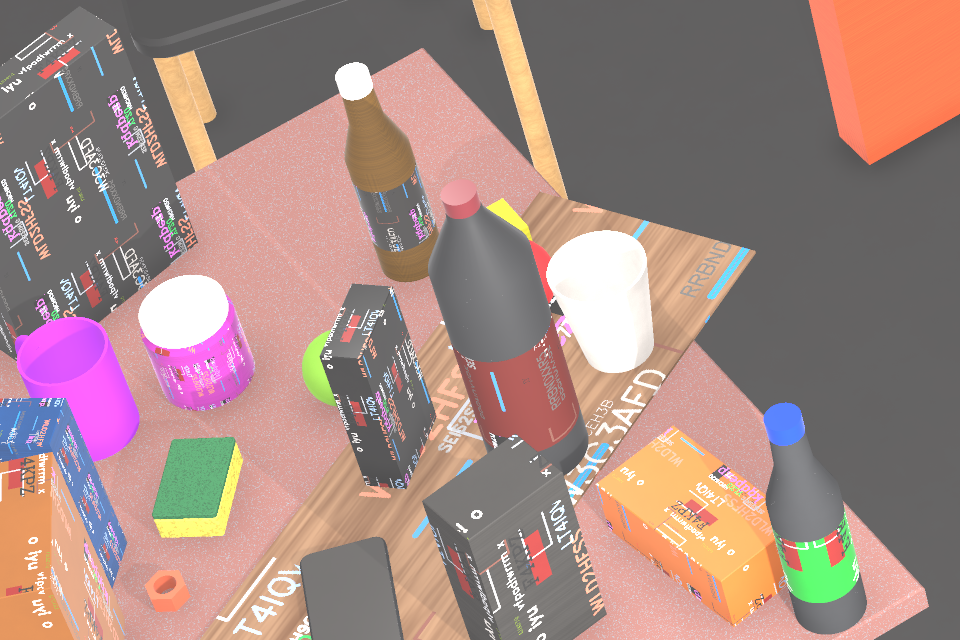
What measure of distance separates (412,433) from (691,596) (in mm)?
310

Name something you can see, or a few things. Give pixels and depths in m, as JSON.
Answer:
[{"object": "box", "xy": [515, 548], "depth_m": 3.444}, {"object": "bottle", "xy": [504, 331], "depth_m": 3.546}]

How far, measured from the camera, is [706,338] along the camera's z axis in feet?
16.327

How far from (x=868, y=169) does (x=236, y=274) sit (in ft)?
4.452

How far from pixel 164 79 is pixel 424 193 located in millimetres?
1098

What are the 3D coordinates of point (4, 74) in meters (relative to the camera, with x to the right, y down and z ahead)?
(-0.420, -0.217, 3.791)

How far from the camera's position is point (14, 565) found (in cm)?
344.5

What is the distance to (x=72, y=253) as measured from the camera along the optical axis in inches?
152.86

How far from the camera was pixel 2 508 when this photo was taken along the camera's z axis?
349.3cm

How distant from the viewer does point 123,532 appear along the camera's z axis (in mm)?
3752

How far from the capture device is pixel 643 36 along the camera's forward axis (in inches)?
211.28

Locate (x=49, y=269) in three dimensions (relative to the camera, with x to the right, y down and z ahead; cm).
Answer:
(-38.8, -4.6, 387.1)

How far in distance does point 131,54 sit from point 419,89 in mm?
1550

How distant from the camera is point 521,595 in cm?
347.7

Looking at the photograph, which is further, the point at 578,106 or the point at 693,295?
the point at 578,106

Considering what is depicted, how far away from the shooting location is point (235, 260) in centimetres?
396.2

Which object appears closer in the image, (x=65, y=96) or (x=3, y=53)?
(x=65, y=96)

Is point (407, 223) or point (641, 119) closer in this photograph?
point (407, 223)
